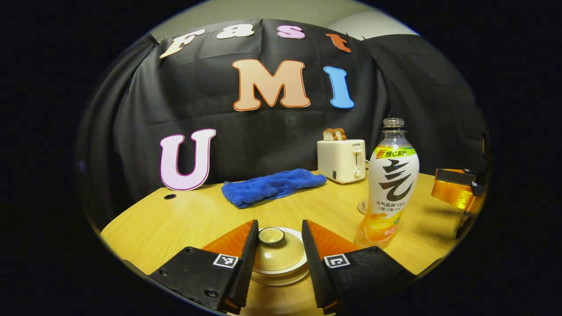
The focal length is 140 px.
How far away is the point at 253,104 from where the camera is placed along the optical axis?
0.556 m

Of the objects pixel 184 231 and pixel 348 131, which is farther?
pixel 348 131

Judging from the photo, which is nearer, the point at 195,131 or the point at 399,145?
the point at 399,145

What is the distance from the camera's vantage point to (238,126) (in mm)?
567

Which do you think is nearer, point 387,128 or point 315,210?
point 387,128

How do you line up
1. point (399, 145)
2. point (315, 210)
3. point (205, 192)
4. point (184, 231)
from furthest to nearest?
point (205, 192), point (315, 210), point (184, 231), point (399, 145)

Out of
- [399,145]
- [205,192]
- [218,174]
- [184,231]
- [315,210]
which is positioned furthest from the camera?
[218,174]

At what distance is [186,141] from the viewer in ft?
1.730

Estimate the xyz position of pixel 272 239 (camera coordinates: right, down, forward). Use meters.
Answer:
(-0.008, 0.091, 0.120)

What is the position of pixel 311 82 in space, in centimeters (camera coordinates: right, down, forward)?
(15.6, -43.8, 58.6)

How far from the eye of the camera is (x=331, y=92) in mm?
613

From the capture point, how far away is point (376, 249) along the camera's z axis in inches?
2.34

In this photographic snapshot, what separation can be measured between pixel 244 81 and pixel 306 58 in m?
0.377

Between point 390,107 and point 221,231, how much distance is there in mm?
1185

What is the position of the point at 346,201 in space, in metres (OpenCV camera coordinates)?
(0.171, 0.121, 0.318)

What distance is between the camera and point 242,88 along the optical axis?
53.1cm

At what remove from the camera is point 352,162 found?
1.389ft

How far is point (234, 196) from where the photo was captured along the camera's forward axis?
1.183 feet

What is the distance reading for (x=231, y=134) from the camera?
1.862 feet

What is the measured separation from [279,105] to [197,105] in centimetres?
37.5

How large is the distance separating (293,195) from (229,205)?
190mm

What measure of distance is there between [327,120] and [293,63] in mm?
384
